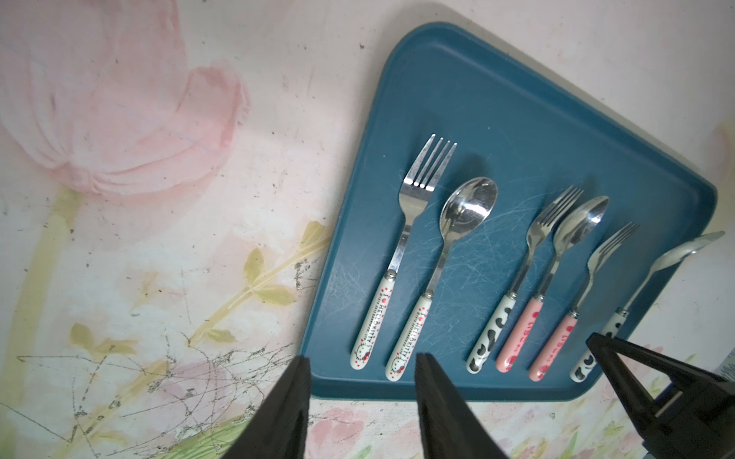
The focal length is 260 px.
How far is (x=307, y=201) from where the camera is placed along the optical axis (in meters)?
0.171

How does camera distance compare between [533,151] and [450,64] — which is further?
[533,151]

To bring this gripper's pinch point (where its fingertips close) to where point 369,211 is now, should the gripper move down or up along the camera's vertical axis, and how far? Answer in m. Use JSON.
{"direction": "up", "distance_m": 0.059}

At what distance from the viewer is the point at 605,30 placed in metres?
0.178

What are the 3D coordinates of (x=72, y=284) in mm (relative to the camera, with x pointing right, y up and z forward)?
(-174, -33, 153)

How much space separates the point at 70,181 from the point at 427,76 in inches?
8.14

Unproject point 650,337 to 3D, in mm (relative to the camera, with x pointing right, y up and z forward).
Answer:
(372, -138, 334)

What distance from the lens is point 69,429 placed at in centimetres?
18.5

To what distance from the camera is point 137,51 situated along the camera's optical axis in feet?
0.413

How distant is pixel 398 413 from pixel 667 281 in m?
0.331

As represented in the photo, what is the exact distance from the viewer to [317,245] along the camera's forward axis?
18.4cm

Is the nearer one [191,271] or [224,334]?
[191,271]

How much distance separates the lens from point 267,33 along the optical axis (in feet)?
0.445

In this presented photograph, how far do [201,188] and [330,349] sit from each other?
0.149 meters

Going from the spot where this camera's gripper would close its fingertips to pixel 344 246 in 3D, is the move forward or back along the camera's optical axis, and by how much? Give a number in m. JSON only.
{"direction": "forward", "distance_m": 0.090}

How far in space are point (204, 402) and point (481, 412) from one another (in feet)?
0.982

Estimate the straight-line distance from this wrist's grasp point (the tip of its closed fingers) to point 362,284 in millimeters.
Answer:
104

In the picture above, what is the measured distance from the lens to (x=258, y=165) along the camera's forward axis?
15.7 cm

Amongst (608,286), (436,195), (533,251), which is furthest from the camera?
(608,286)

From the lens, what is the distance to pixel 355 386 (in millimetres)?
233

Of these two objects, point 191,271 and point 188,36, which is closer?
point 188,36

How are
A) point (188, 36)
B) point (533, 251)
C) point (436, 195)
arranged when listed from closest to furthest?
point (188, 36), point (436, 195), point (533, 251)

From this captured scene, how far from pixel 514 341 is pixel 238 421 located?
0.263 metres

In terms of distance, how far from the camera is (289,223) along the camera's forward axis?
17.3 cm

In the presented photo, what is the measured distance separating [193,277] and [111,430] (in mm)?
139

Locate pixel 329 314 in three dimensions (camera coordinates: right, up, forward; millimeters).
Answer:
(-27, -66, 202)

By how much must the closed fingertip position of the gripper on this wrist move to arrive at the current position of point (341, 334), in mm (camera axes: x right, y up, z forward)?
(-19, -34, 116)
